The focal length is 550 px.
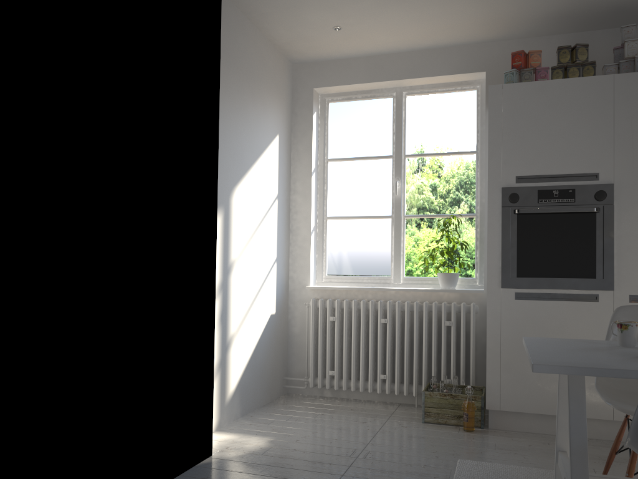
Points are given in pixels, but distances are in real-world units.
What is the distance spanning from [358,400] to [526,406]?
1.24 metres

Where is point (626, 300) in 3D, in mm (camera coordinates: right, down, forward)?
(1735, 221, 3115)

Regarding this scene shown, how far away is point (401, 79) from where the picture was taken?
161 inches

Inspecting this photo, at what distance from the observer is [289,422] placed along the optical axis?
343 centimetres

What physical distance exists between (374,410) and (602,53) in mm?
2827

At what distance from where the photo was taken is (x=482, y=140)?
159 inches

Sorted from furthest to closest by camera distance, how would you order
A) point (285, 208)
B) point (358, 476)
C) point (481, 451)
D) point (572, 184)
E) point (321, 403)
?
point (285, 208) → point (321, 403) → point (572, 184) → point (481, 451) → point (358, 476)

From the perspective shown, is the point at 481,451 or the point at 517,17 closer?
the point at 481,451

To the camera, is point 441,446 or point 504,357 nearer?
point 441,446

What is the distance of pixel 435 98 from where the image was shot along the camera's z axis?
1236cm

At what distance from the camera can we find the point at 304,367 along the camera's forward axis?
13.9 ft

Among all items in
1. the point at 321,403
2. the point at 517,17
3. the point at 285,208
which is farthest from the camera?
the point at 285,208

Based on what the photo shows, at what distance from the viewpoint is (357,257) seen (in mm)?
4337

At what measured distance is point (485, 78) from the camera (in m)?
4.02

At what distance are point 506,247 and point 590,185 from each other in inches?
22.9

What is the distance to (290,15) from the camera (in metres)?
3.53

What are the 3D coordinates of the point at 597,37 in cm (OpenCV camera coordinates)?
(185, -149, 367)

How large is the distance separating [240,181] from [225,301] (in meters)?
0.77

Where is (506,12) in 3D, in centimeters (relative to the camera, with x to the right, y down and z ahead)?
(117, -155, 344)

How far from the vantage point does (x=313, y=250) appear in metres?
4.33

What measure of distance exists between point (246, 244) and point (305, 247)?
0.78m

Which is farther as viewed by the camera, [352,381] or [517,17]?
[352,381]

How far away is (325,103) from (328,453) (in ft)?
9.03
